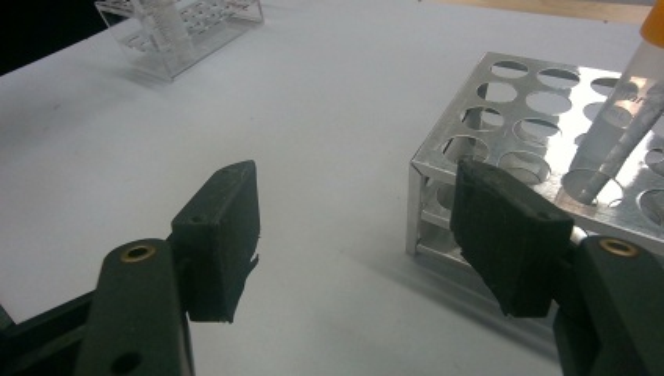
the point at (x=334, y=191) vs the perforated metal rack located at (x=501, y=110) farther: the point at (x=334, y=191)
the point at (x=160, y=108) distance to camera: 336 millimeters
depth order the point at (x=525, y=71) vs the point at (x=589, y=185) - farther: the point at (x=525, y=71)
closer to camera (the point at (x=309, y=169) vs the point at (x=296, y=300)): the point at (x=296, y=300)
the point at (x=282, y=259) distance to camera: 204 millimeters
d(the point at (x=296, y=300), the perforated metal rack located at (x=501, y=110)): 140 millimeters
